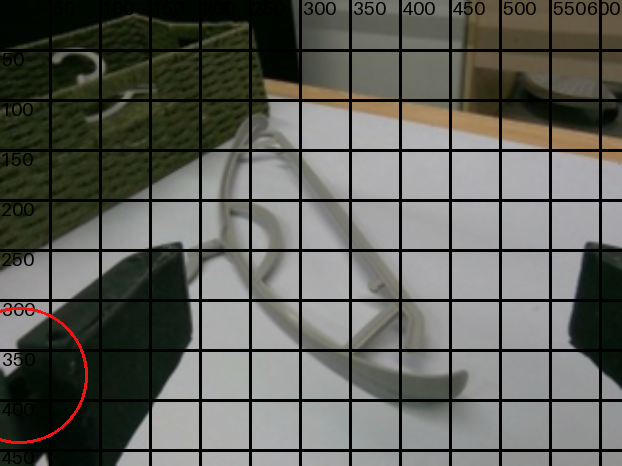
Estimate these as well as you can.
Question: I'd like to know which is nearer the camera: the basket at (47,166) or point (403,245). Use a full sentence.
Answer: Depth-wise, of the basket at (47,166) and point (403,245), the nearer is point (403,245).

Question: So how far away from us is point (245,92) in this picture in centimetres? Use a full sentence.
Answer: The depth of point (245,92) is 53.9 centimeters.

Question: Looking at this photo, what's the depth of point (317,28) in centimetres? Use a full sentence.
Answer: The range from the camera to point (317,28) is 170.8 centimeters.

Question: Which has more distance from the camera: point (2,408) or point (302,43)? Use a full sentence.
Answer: Comparing point (302,43) with point (2,408), the object at greater depth is point (302,43).

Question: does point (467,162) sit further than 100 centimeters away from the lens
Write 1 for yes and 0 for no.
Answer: 0

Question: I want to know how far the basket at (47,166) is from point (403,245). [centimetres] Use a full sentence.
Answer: The distance separating the basket at (47,166) and point (403,245) is roughly 32.6 centimeters.

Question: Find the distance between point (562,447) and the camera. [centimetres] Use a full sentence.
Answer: Point (562,447) sits 20.6 centimeters from the camera.

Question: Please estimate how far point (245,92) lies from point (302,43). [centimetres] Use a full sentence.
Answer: The distance from point (245,92) to point (302,43) is 140.8 centimeters.

